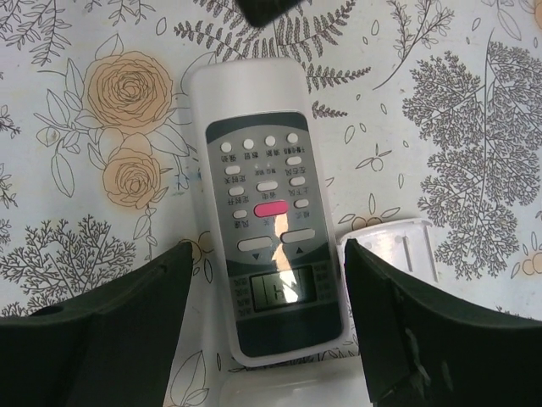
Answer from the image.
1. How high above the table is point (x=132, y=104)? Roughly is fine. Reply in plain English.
Point (x=132, y=104) is 0.00 meters above the table.
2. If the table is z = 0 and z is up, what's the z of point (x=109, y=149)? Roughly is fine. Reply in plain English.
Point (x=109, y=149) is 0.00 meters above the table.
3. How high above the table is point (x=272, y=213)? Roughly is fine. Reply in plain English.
Point (x=272, y=213) is 0.02 meters above the table.
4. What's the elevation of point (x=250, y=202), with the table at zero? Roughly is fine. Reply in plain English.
Point (x=250, y=202) is 0.02 meters above the table.
